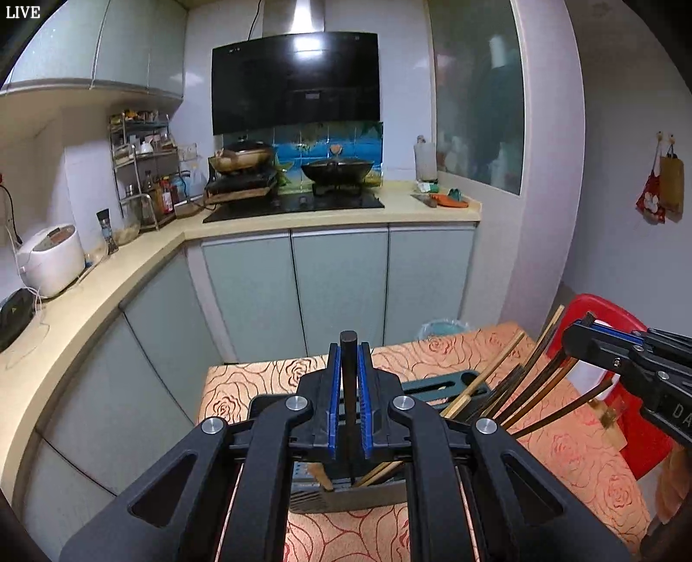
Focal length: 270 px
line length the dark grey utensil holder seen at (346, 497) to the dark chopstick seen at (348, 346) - 0.185 m
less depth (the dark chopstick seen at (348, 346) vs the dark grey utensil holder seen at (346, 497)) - The dark chopstick
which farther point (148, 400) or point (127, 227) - Point (127, 227)
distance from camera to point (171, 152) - 1.054 m
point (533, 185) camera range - 0.642 m
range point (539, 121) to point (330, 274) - 0.952 m
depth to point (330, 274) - 1.045 m
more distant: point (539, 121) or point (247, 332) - Point (247, 332)
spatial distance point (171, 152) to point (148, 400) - 1.197 m
